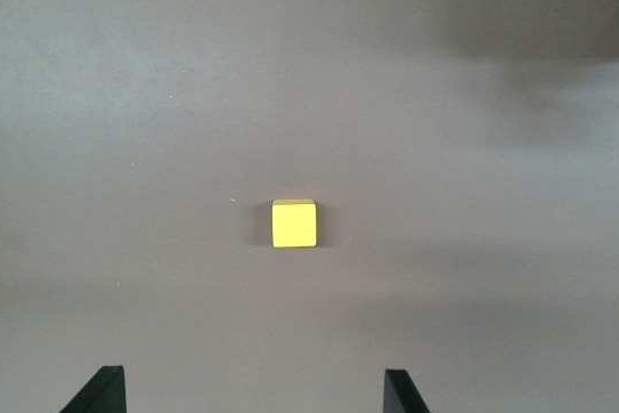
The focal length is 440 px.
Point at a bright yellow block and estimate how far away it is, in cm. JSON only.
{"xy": [293, 215], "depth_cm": 50.6}
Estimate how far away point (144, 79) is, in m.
0.53
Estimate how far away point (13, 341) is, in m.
0.59
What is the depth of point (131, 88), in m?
0.53
